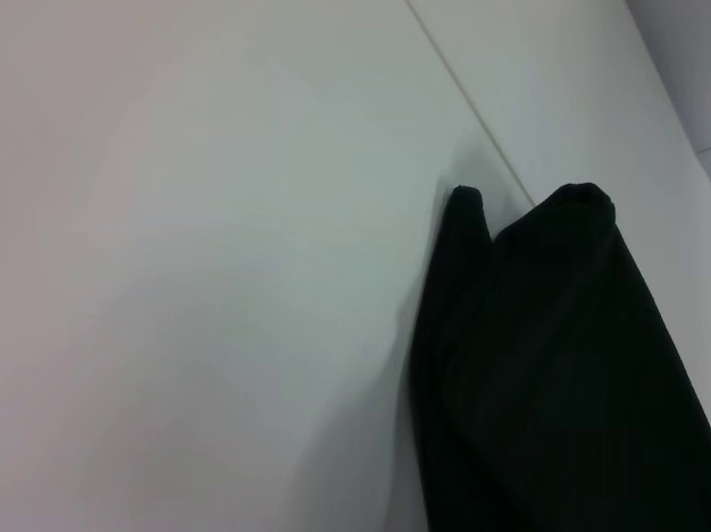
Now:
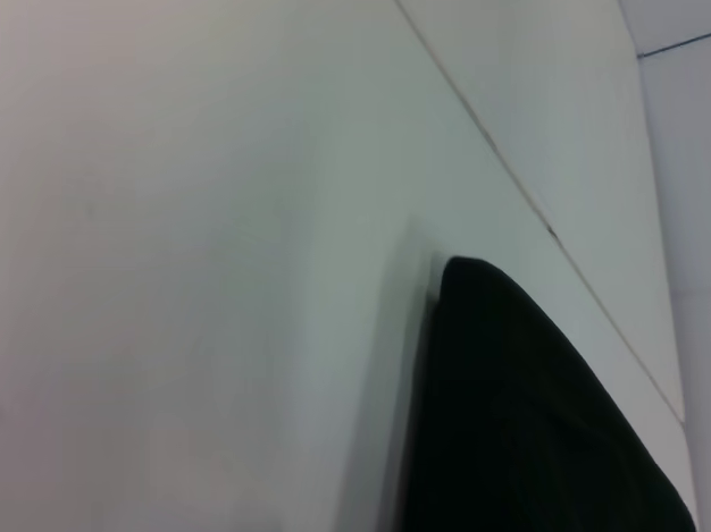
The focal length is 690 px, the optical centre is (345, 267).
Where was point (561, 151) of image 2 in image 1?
out of view
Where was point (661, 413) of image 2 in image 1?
out of view
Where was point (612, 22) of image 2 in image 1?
out of view
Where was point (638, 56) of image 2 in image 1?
out of view
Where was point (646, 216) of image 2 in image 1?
out of view
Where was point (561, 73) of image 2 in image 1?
out of view
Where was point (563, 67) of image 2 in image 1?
out of view
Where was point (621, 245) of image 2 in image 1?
out of view
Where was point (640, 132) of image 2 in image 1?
out of view
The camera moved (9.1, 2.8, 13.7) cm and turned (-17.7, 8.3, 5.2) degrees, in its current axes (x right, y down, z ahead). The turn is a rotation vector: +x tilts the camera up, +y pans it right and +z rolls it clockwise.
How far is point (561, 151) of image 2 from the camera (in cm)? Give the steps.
Match in image 1: out of view, so can't triangulate
Depth by eye ≈ 51.4 cm
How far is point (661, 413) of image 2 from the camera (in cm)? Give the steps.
Match in image 1: out of view, so can't triangulate
Depth by eye ≈ 65.2 cm
